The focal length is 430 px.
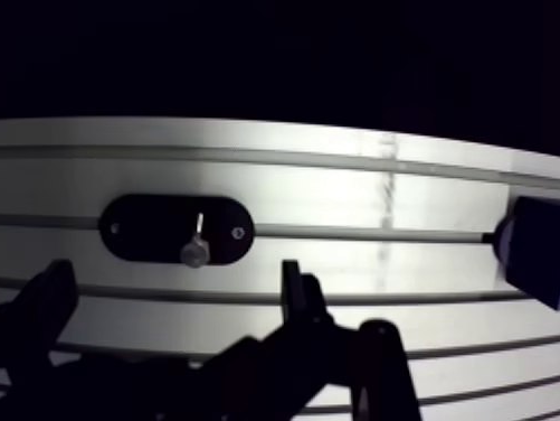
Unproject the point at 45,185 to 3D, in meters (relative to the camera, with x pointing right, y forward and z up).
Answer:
(-0.164, 0.268, 0.019)

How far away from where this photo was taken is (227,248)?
0.918 feet

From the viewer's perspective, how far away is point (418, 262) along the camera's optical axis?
0.313 metres

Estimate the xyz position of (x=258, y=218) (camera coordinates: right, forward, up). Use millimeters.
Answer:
(-14, 291, -6)

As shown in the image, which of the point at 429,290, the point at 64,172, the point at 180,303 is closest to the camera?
the point at 64,172

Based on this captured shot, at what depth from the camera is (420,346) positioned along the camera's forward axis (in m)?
0.326

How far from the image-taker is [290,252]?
0.977 ft

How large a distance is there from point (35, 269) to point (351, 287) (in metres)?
0.235

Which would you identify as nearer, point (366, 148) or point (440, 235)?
point (366, 148)

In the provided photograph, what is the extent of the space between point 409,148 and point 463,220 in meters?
0.073

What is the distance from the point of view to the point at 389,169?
0.990 ft

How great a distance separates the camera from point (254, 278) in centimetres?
29.7

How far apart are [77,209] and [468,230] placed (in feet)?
0.956

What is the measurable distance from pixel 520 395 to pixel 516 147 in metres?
0.247

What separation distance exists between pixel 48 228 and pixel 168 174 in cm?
9.8

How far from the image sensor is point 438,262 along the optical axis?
0.315 m

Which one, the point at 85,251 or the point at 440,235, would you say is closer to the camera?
the point at 85,251

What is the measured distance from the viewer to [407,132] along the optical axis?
0.297 m

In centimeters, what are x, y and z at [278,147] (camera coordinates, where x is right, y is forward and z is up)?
(-0.1, 28.4, 4.2)

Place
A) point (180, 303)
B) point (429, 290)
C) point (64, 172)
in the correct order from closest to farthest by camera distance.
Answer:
point (64, 172) → point (180, 303) → point (429, 290)

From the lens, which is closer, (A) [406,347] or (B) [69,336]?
(B) [69,336]

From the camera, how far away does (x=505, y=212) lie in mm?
316

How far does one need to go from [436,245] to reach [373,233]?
5.3 centimetres
